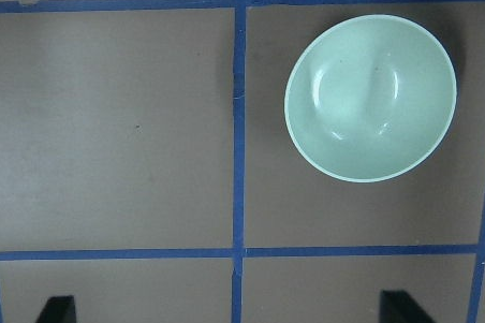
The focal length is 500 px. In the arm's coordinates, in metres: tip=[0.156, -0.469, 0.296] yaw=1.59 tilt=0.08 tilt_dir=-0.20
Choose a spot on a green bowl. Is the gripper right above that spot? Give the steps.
Green bowl: at (372, 92)
Where the gripper would land: (207, 125)
Error right in the picture ≈ 0.148 m
Error up in the picture ≈ 0.028 m
Picture right, in the arm's axes = (cos(yaw), sin(yaw)) = (cos(1.59), sin(1.59)) = (-0.019, 1.000)
Picture up, in the arm's axes = (-sin(yaw), cos(yaw)) = (-1.000, -0.019)
Move = error right · picture right + error up · picture up = 0.148 · (-0.019, 1.000) + 0.028 · (-1.000, -0.019) = (-0.031, 0.147) m
Target = tip + move = (0.156, -0.469) + (-0.031, 0.147) = (0.125, -0.322) m
Length of the move = √((-0.031)² + 0.147²) = 0.150 m
Lined up (within 0.02 m)? 0.150 ≥ 0.02, so no
